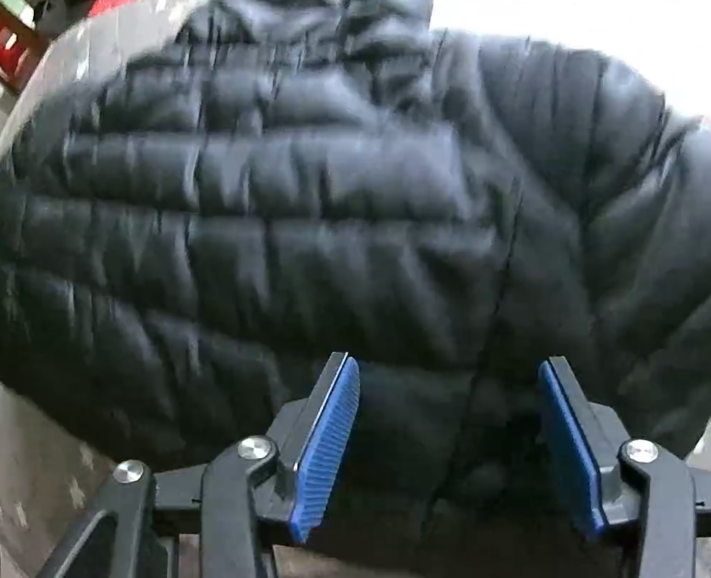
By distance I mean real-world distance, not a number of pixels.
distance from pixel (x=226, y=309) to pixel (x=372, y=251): 5.8 centimeters
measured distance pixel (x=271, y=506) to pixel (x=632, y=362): 10.5 centimeters
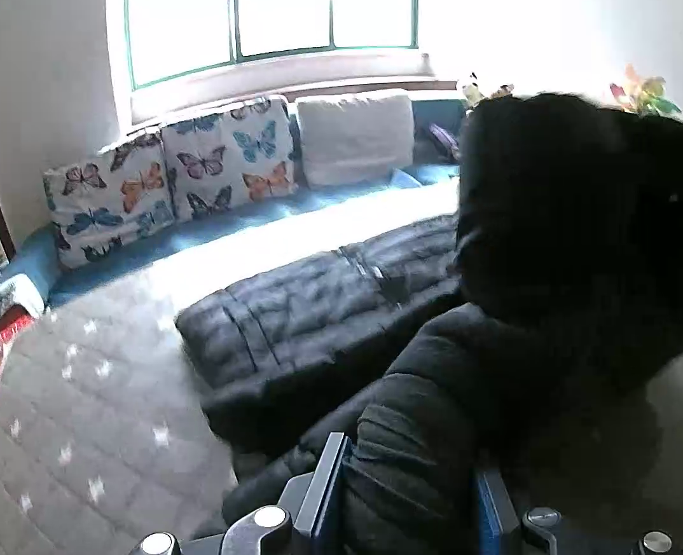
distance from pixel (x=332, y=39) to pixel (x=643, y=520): 340.5 centimeters
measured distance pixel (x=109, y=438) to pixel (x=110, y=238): 165.8 centimeters
